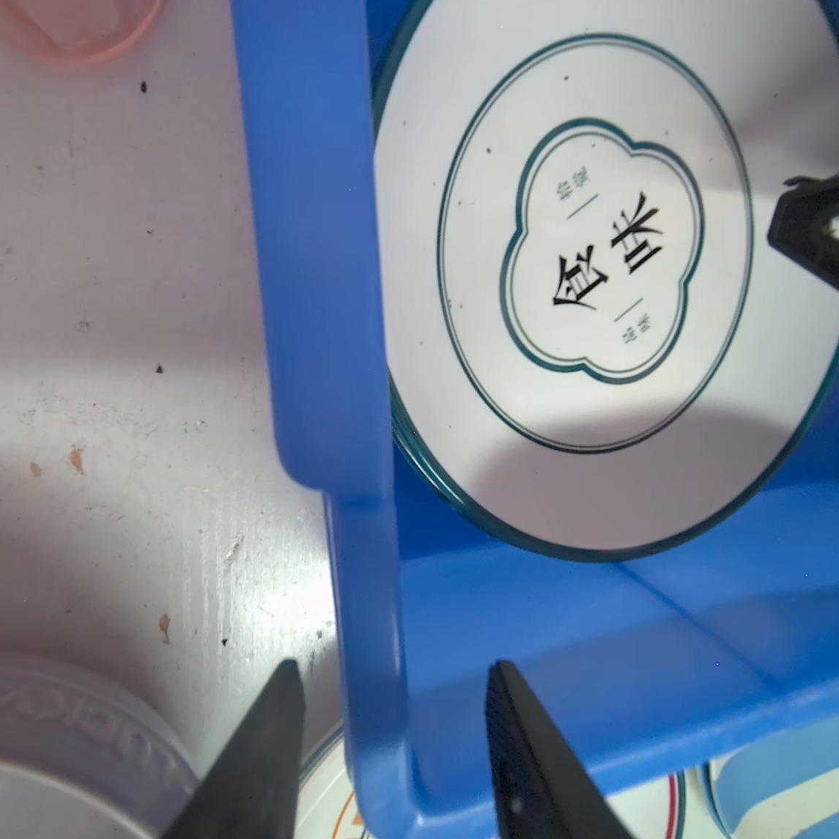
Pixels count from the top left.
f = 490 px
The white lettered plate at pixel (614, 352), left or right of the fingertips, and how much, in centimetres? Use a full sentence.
With respect to the gripper tips, the lateral displacement of the white lettered plate at pixel (614, 352) is 8.1 centimetres right.
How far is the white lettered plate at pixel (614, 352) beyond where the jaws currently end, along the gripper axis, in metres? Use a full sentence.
The fingertips would draw even with the white lettered plate at pixel (614, 352) after a forward move of 0.105 metres.
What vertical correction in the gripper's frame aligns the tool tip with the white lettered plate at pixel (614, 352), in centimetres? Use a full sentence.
In the gripper's frame, the vertical correction needed to align with the white lettered plate at pixel (614, 352) is 2.6 centimetres up.
